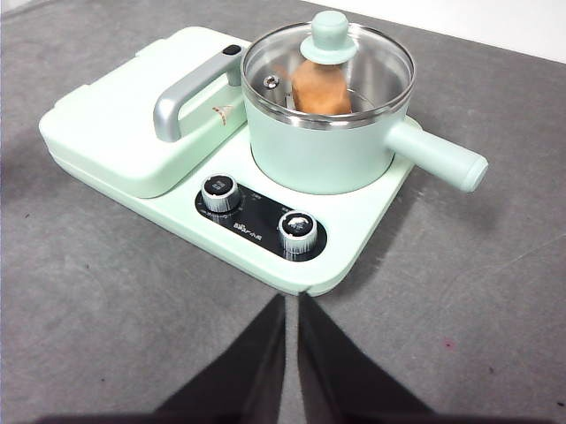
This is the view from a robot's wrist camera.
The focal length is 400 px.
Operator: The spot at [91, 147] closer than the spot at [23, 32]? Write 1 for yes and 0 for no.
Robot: 1
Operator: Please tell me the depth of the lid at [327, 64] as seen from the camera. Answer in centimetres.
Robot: 34.4
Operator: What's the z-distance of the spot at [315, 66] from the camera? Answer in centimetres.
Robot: 35.4
